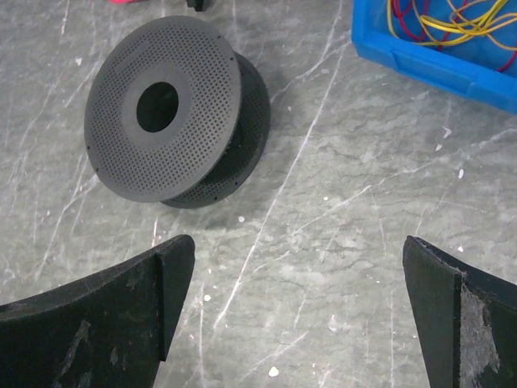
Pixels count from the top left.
In the camera view, is neither 'the gripper is right of the black perforated spool' nor 'the black perforated spool is left of the gripper' false?
Answer:
yes
Looking at this photo directly, which side of the picture is the blue bin at (452,71) on, left or right?
Answer:
right
Which side of the gripper, right or left, faces away from the black perforated spool in the camera image?
Answer:
right
